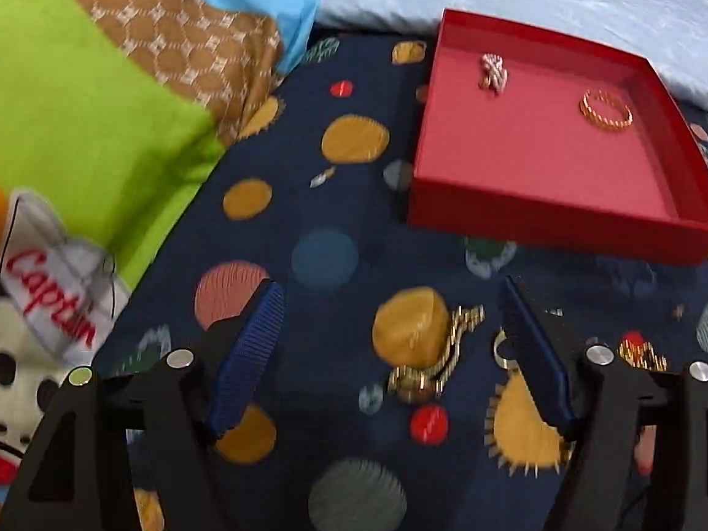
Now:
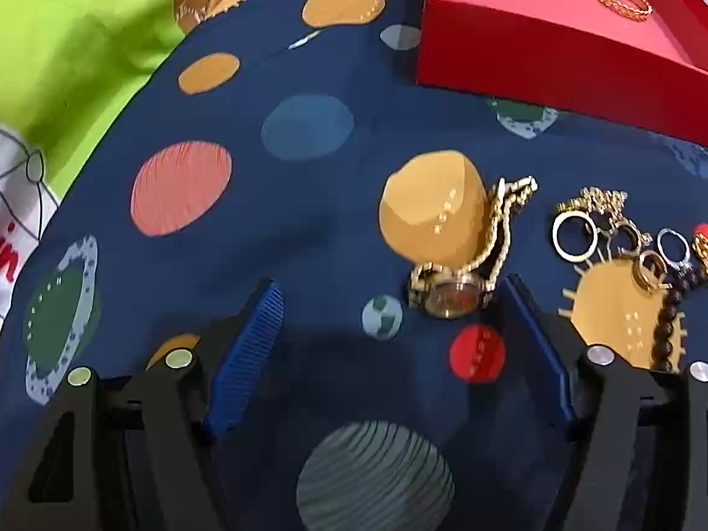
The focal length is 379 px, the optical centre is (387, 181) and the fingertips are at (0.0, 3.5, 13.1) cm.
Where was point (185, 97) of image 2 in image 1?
[230, 222]
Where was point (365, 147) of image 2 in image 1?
[365, 281]
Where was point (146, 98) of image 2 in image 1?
[197, 215]
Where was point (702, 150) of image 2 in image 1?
[647, 267]
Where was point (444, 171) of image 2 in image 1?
[419, 302]
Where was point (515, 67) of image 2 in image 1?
[481, 220]
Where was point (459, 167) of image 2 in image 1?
[430, 299]
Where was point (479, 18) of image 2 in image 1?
[452, 192]
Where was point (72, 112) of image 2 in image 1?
[136, 219]
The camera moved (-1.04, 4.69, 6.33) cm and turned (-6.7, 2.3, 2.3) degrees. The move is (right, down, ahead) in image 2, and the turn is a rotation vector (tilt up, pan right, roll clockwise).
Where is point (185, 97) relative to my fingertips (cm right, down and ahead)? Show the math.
Match in image 1: (230, 222)
Lens distortion: too large to triangulate
Depth ~ 17.2 cm
Right of the camera ~ -10.4 cm
Down from the camera ~ -4.3 cm
From the fingertips = (right, down, depth) - fingertips = (-10.4, -4.3, 17.2) - (0.0, 3.5, 13.1) = (-10.4, -7.8, 4.1) cm
Would the fingertips close on that exact spot? no
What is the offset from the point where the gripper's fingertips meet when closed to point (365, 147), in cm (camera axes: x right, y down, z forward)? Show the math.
Match in image 1: (365, 281)
Lens distortion: small
Corrected for the turn = (365, 281) rotated by (6.7, -2.3, -2.3) degrees = (353, 236)
Disparity in y = 236 - 147 = 89 px
Pixels from centre = 236 - 181 = 55 px
Depth = (focal length * move down - pixels from centre * move ahead) / disparity = (379 * 4.69 - 55 * 6.33) / 89 = (1777.51 - 348.15) / 89 = 1429.36 / 89 = 16.1 cm
Right of the camera = (x - centre x) * depth / focal length = (365 - 387) * 16.1 / 379 = -0.9 cm
Down from the camera = (y - centre y) * depth / focal length = (147 - 181) * 16.1 / 379 = -1.4 cm
From the fingertips = (right, down, depth) - fingertips = (-0.9, -1.4, 16.1) - (0.0, 3.5, 13.1) = (-0.9, -4.9, 3.0) cm
Would the fingertips close on that exact spot? no
